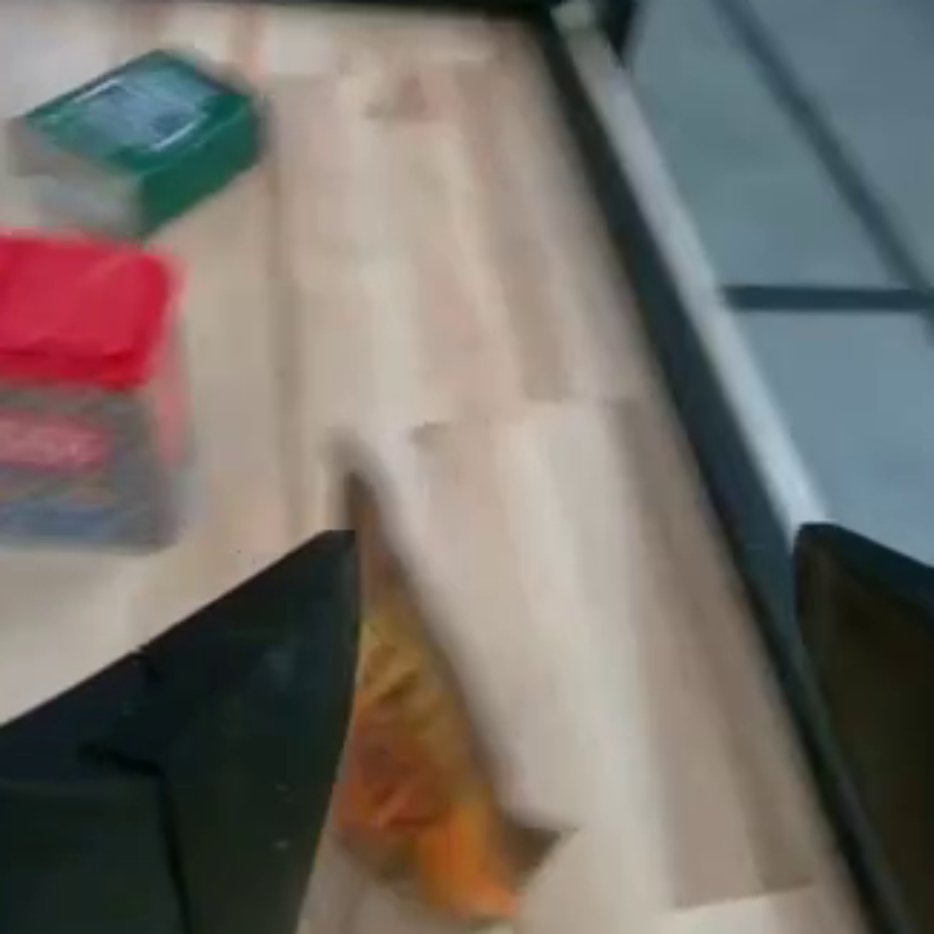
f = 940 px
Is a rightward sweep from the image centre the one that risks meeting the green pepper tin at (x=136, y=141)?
no
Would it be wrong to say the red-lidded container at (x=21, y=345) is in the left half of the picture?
no
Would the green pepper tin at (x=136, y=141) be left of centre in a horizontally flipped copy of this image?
no
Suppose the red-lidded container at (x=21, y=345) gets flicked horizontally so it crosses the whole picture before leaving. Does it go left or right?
right
